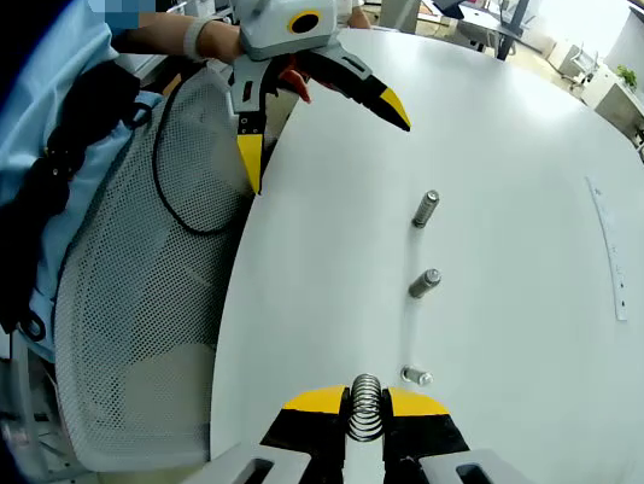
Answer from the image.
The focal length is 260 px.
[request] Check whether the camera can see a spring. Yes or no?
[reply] yes
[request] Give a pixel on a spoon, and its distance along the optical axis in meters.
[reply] no spoon in this image
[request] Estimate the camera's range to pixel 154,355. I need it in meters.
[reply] around 0.206 metres
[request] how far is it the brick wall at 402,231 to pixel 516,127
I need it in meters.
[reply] not visible
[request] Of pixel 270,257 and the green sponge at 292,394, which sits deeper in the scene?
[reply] not visible
